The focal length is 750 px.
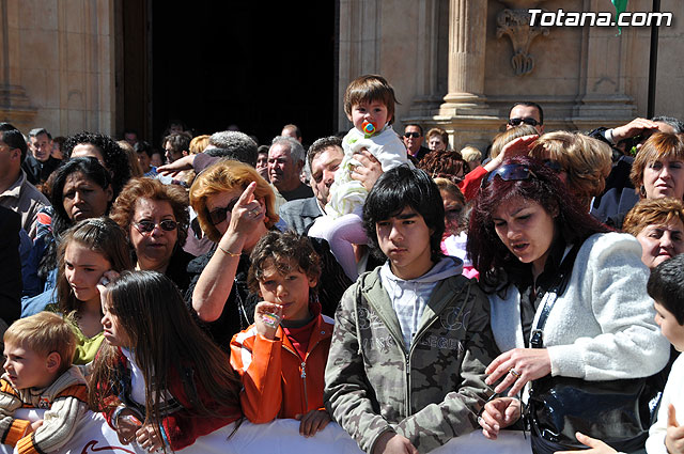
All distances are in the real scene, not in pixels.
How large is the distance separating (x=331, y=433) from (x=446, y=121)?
7364 millimetres

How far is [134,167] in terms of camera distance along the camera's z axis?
5.26 m

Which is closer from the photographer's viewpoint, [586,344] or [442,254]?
[586,344]

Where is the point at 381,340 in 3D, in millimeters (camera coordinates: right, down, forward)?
(147, 426, 2836)

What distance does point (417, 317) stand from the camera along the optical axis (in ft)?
9.32

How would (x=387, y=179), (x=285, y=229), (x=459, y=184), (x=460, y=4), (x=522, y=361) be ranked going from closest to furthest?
1. (x=522, y=361)
2. (x=387, y=179)
3. (x=285, y=229)
4. (x=459, y=184)
5. (x=460, y=4)

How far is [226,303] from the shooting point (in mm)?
3367

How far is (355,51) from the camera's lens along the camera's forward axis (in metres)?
10.6

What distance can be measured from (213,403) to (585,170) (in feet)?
6.10

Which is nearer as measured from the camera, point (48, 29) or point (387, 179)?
point (387, 179)

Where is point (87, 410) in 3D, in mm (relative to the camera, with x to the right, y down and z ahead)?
(-1082, 781, 3199)

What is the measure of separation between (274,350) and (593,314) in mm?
1191

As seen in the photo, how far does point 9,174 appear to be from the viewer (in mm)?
5527

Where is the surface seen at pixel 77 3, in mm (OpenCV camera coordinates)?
(-3741, -3159, 10656)

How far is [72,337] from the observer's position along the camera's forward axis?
10.8ft

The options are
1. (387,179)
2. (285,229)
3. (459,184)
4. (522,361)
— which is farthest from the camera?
(459,184)

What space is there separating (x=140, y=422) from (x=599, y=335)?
1790 mm

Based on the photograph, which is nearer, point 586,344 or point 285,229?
point 586,344

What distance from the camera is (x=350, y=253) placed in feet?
11.8

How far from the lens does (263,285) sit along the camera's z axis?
310cm

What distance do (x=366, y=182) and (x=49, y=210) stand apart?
2253mm

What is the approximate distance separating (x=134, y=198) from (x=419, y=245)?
1641 millimetres

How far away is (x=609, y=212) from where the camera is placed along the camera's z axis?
445 cm
